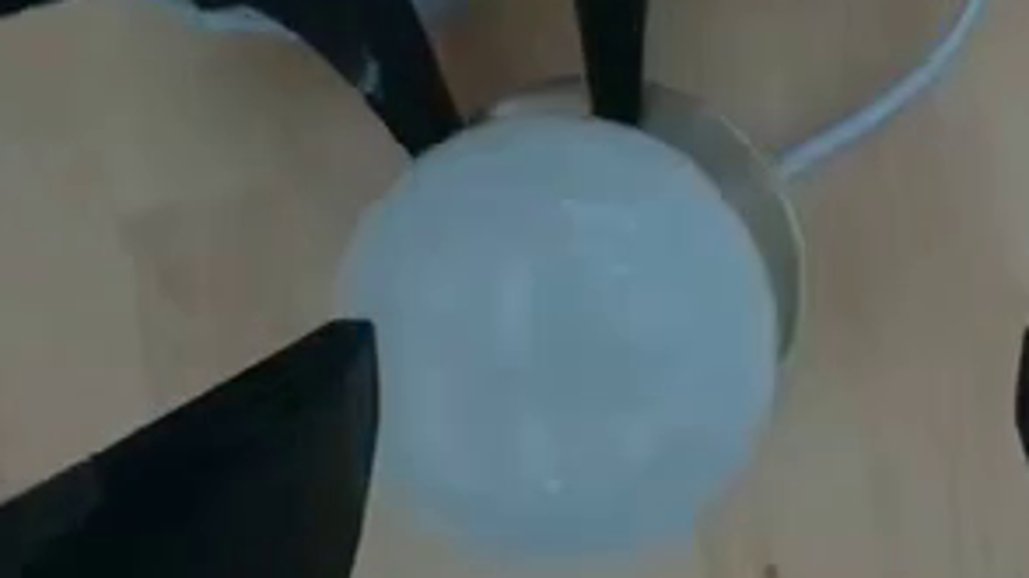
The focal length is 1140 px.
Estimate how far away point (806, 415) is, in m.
0.277
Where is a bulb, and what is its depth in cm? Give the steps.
Position in the image: (565, 334)
Edges: (512, 108), (618, 551)
Size in pixels = √((618 − 512)² + (551 − 108)²) = 456 px
Actual size ≈ 6.5 cm
Depth = focal length × actual size / size in pixels = 1140 × 6.5 / 456 = 16.2 cm
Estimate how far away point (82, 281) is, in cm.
28.8
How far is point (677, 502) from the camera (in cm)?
16.0
